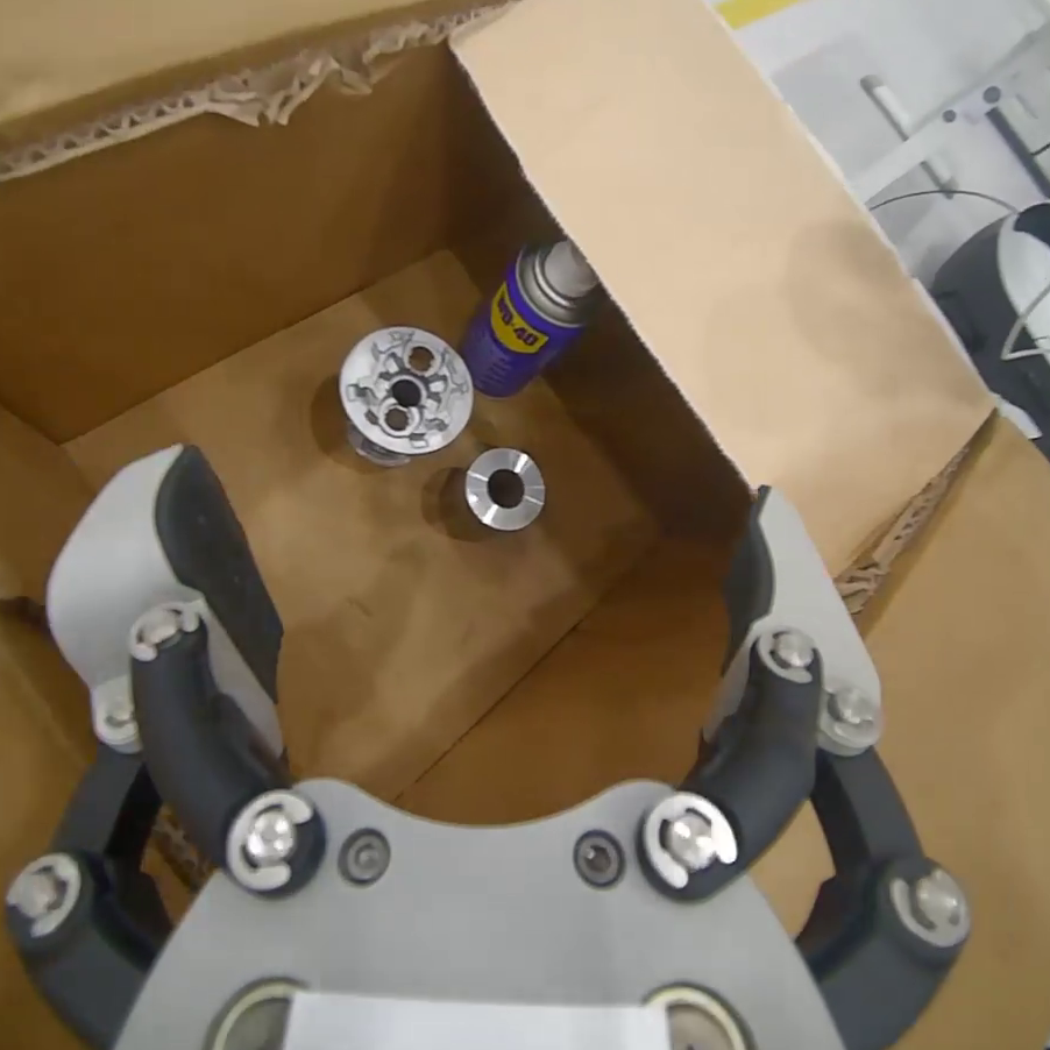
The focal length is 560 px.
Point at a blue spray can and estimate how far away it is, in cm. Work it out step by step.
Pixel: (544, 300)
Edges: (492, 294), (566, 346)
Span in the image = sqrt((566 - 492)**2 + (346 - 294)**2) = 90 px
True span ~ 4.0 cm
Depth = focal length * true span / span in the image = 560 * 4.0 / 90 = 24.9 cm
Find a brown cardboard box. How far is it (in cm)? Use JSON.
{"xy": [89, 160], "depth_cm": 13.8}
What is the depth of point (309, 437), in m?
0.280
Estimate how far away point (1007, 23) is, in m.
2.424
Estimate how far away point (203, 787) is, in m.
0.061
